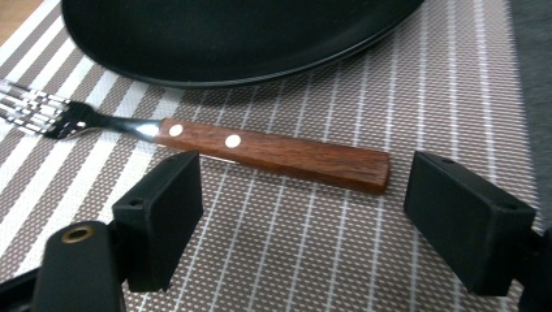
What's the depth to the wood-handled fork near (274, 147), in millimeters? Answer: 111 millimeters
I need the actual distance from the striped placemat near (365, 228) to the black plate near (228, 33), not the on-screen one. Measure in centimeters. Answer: 11.9 centimeters
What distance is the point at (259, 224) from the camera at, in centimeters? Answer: 10.9 centimeters
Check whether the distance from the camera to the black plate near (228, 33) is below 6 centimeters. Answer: No
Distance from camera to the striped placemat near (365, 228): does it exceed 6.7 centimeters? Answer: Yes
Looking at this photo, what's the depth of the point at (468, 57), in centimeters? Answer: 13.1 centimeters
